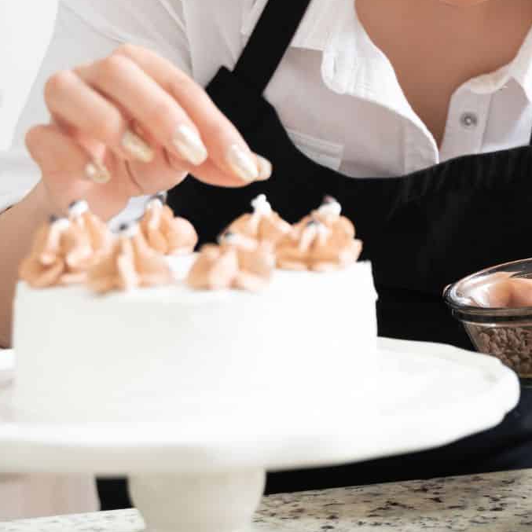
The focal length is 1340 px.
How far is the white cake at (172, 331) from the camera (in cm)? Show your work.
Edge pixels: (12, 349), (375, 331)
Physical span ≈ 20.5 cm
Span in the image = √((375 - 12)² + (349 - 331)²) = 363 px
Depth = focal length × physical span / span in the image = 1340 × 20.5 / 363 = 75.7 cm
